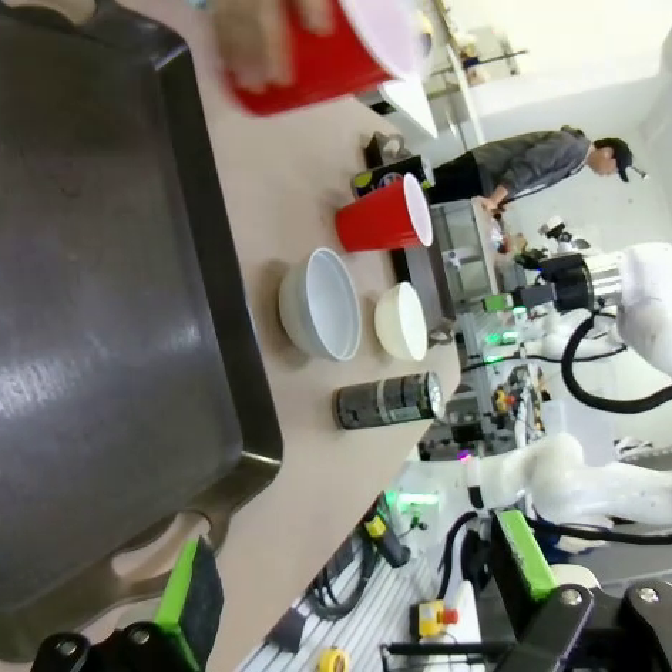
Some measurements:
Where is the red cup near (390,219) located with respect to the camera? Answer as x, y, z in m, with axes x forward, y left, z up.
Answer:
(0.578, -0.081, 0.139)
